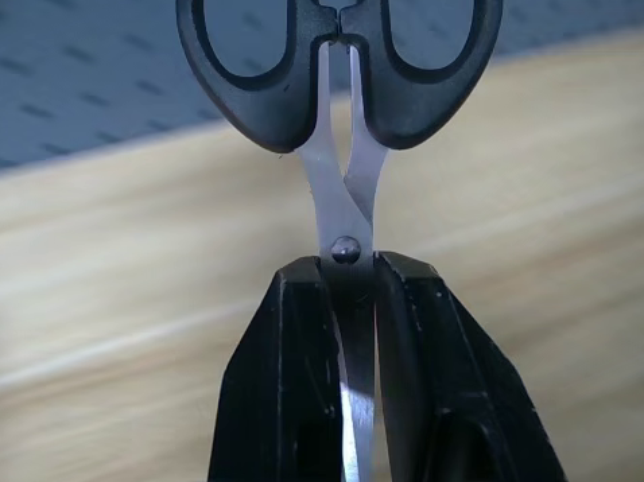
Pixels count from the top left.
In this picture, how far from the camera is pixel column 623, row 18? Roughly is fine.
31 cm
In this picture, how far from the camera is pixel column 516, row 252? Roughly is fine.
24 cm
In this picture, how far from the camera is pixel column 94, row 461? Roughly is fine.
19 cm
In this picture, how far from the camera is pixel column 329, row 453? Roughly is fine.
7 cm
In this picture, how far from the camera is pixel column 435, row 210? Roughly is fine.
25 cm
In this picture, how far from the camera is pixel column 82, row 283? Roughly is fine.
22 cm
